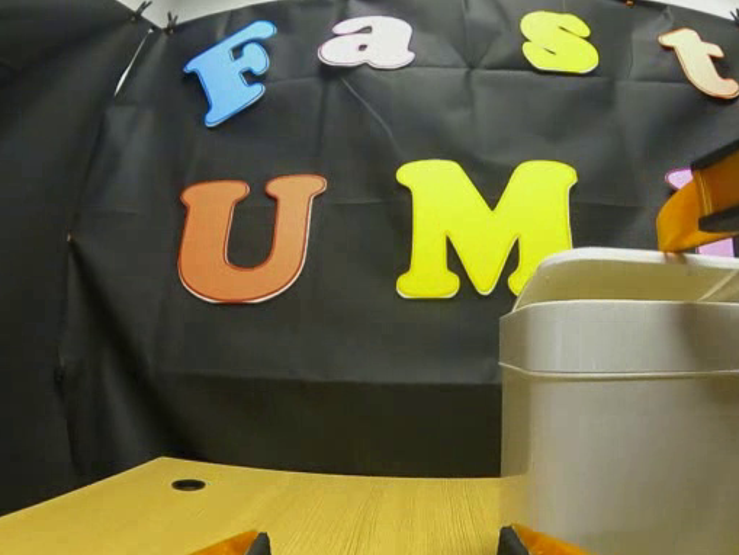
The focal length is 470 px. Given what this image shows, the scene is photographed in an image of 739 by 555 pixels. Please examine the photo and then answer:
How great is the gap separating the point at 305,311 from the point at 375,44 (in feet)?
2.450

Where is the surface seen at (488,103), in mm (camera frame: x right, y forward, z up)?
(249, 923, 435)

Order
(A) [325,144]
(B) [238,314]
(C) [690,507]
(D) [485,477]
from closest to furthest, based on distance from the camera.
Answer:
(C) [690,507] < (D) [485,477] < (B) [238,314] < (A) [325,144]

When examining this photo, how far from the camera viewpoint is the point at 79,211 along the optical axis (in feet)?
2.748

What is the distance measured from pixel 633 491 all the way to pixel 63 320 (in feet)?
3.144

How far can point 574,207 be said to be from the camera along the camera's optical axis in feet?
2.780

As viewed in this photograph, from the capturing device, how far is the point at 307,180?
90.2 centimetres

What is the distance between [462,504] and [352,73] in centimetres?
99.5

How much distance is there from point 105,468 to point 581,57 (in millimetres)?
1493

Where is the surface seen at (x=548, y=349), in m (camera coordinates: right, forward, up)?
(0.094, 0.229, -0.041)

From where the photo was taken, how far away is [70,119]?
0.812 m

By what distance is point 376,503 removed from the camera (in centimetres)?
55.1

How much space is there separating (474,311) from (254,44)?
2.992 ft

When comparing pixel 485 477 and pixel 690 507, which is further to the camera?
pixel 485 477

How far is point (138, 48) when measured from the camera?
3.275 feet

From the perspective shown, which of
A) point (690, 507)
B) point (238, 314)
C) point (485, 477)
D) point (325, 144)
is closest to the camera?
point (690, 507)

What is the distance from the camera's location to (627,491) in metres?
0.197

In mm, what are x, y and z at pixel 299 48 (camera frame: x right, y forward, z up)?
(-172, 1006, 644)

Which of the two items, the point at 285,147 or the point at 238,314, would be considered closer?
the point at 238,314

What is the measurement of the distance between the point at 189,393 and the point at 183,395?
0.048 ft

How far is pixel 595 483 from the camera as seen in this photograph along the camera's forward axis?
20.4 centimetres

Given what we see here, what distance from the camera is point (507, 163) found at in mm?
879
